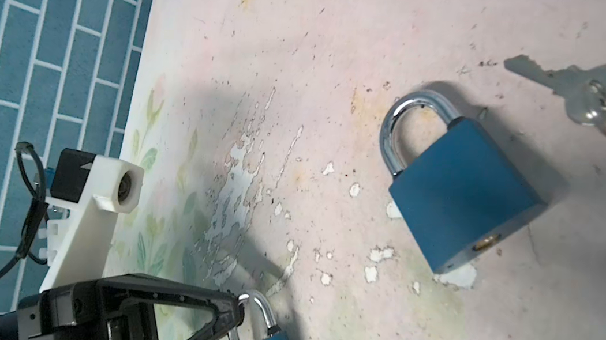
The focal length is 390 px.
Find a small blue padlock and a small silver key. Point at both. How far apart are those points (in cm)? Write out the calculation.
Small blue padlock: at (462, 196), depth ≈ 14.4 cm
Small silver key: at (597, 91), depth ≈ 13.0 cm
Offset in the image plane ≈ 5.1 cm
Depth offset = 14.4 − 13.0 = 1.4 cm
Straight-line distance = √(offset in the image plane² + depth offset²) = √(5.1² + 1.4²) = 5.3 cm
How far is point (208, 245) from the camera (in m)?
0.320
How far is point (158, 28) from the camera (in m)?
0.524
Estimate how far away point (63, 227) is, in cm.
23.3
